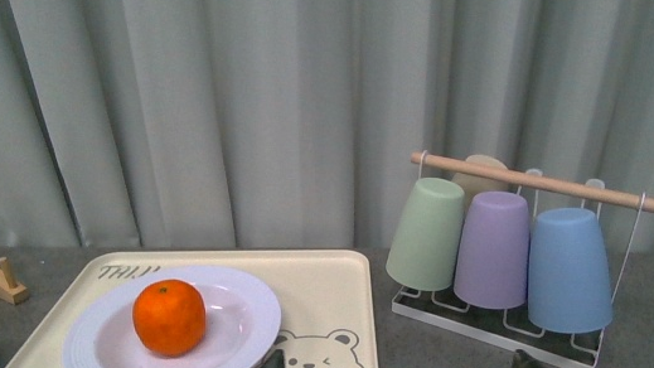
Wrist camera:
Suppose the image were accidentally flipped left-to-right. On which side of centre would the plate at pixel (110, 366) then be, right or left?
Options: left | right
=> right
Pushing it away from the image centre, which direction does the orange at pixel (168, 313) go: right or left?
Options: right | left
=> left
